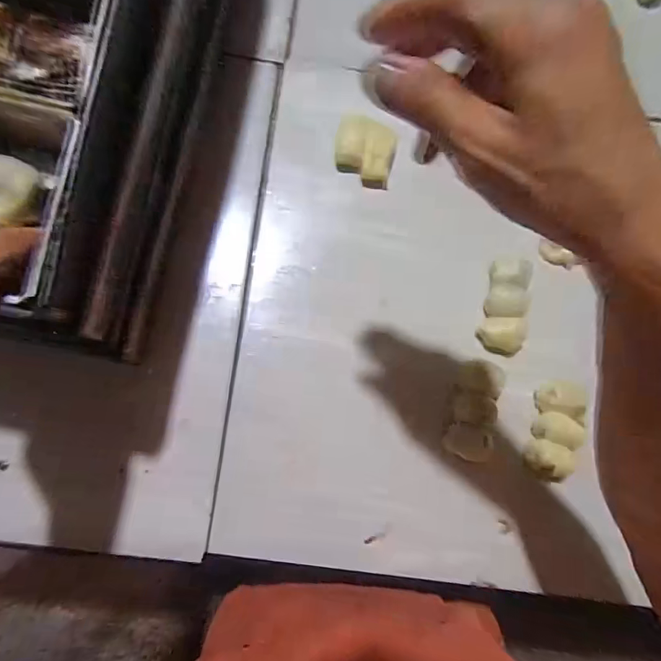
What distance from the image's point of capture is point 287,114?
1.537ft

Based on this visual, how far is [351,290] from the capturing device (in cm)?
42.5

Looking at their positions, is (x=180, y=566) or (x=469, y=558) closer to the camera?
(x=180, y=566)

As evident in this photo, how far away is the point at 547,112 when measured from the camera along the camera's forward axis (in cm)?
16.6

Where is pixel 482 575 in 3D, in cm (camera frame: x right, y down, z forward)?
(14.1, 22.9, 40.1)

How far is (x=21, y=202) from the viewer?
0.25m

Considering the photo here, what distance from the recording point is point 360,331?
1.386 ft

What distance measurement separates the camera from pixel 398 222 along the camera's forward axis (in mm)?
425

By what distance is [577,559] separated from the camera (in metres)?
0.40

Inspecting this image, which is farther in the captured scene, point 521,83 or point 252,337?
point 252,337

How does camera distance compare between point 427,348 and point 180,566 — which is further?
point 427,348

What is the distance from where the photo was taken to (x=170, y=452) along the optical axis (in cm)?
38.8

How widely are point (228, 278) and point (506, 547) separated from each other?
0.37 metres

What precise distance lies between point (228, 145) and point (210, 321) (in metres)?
0.19

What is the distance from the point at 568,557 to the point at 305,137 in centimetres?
47.7

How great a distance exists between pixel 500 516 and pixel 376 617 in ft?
0.49

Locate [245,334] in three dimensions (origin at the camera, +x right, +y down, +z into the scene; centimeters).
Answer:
(-8.2, 0.5, 42.1)

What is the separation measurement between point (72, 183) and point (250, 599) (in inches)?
13.88

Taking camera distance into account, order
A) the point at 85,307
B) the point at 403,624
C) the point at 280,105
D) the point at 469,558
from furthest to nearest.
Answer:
the point at 280,105 → the point at 469,558 → the point at 403,624 → the point at 85,307

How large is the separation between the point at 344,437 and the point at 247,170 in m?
0.28

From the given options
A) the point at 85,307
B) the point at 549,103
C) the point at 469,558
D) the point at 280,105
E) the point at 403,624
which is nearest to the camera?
the point at 549,103

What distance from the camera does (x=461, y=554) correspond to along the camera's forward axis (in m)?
0.40

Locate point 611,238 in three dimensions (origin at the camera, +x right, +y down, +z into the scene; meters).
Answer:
(0.104, -0.034, 0.174)
